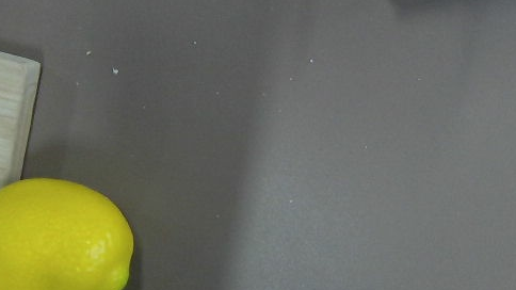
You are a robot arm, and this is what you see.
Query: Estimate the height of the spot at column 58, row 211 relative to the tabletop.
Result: 4.9 cm.
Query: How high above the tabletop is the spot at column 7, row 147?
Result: 1.6 cm.
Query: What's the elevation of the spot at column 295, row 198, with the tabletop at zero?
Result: 0.0 cm.
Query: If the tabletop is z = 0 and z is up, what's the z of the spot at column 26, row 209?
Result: 5.1 cm.
